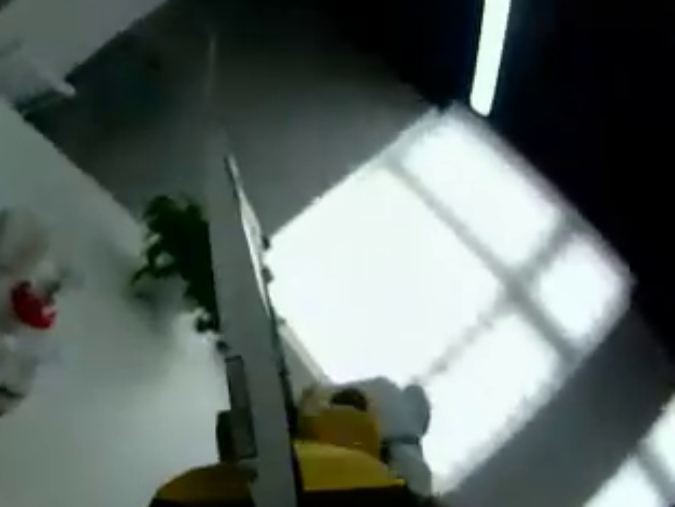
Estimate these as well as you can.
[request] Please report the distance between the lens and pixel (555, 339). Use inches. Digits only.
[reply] 94.3
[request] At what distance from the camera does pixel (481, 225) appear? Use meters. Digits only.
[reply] 2.676
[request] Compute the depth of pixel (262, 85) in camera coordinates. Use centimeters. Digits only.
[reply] 312.3
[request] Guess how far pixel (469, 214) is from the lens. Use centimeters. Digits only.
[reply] 270.9
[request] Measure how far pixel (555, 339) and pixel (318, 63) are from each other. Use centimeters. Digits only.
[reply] 245.9
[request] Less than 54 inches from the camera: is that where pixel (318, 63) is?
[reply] no
